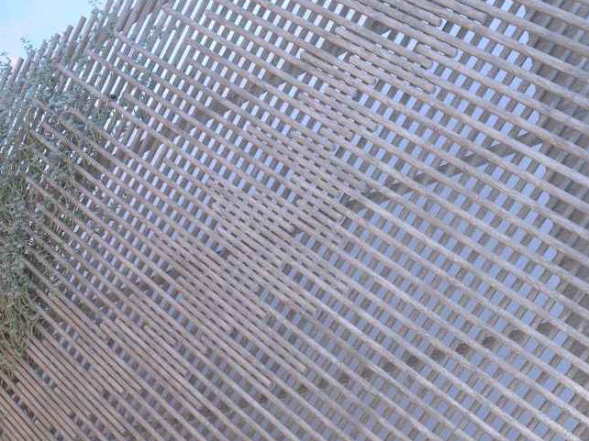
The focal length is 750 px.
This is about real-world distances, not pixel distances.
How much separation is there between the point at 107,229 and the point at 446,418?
2284 millimetres

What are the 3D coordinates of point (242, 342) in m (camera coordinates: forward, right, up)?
(3.75, -0.26, -0.57)

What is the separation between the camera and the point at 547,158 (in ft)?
10.4

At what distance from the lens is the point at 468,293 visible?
3.13 m

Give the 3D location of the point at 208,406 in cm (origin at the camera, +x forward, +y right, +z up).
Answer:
(366, -43, -87)

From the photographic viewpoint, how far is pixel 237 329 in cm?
372

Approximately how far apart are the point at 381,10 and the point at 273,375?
165 cm

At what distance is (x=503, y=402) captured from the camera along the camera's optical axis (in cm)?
295

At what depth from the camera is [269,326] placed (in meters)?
3.62

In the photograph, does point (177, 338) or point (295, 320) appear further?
point (295, 320)

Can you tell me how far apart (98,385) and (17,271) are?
1024 millimetres

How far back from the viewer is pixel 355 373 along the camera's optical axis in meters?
3.29

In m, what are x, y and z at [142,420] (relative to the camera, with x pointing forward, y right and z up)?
(3.87, -0.80, -0.99)

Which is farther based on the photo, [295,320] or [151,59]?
[295,320]

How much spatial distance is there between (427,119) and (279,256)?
863 mm

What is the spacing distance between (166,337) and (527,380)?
189 cm

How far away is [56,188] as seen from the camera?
4742 mm

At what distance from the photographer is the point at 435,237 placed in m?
4.62

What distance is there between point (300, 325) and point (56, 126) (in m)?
2.16

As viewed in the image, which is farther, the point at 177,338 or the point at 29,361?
the point at 29,361

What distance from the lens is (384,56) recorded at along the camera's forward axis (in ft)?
12.3

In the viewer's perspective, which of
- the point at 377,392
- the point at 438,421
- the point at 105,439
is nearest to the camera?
the point at 438,421

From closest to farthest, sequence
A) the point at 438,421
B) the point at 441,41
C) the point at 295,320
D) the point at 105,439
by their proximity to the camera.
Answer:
the point at 438,421
the point at 441,41
the point at 105,439
the point at 295,320
